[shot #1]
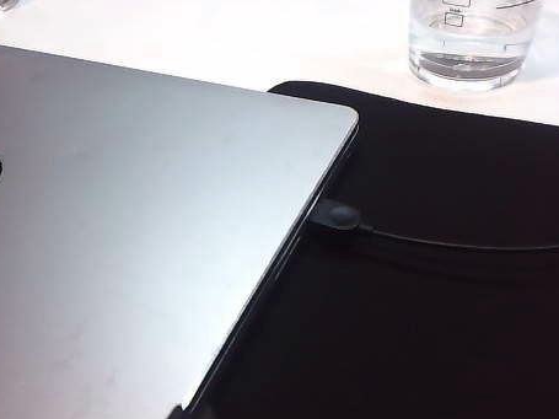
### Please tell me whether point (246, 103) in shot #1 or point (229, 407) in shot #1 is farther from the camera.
point (246, 103) in shot #1

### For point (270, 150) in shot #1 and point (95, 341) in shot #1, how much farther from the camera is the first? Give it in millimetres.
69

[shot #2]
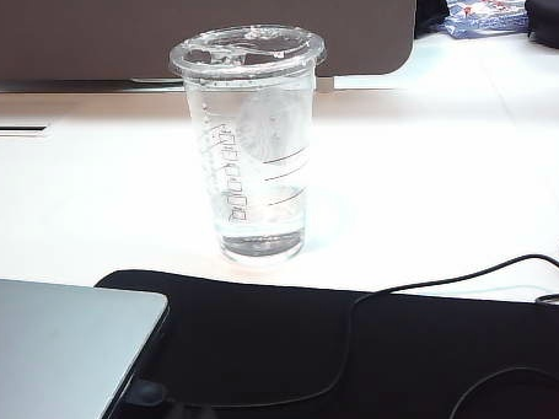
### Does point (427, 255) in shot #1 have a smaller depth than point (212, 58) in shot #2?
yes

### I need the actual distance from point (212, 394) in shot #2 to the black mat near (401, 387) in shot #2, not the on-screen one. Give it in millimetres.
94

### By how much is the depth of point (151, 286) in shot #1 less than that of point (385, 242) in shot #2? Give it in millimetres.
207

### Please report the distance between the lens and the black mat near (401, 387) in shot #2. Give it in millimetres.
279

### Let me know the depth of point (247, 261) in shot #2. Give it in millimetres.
388

